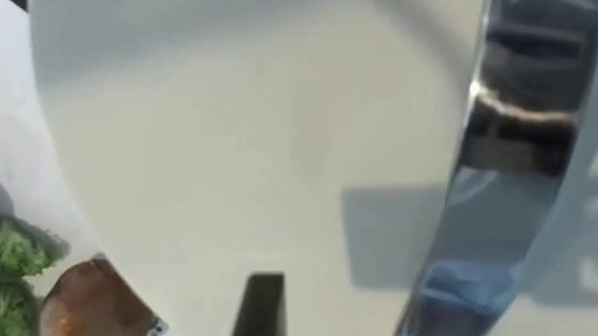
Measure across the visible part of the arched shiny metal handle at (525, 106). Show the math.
Physical span: about 2.1 cm
Endpoints: (469, 93), (581, 120)
Span in the image = sqrt((581 - 469)^2 + (120 - 93)^2) = 115 px
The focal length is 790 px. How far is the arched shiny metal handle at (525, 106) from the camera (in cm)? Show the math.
Distance = focal length * physical span / span in the image = 790 * 2.1 / 115 = 14.4 cm
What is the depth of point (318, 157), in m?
0.173
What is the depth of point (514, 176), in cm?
15.2
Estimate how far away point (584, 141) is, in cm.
16.9
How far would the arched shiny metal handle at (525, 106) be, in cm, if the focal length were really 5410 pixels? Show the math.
Distance = focal length * physical span / span in the image = 5410 * 2.1 / 115 = 98.8 cm
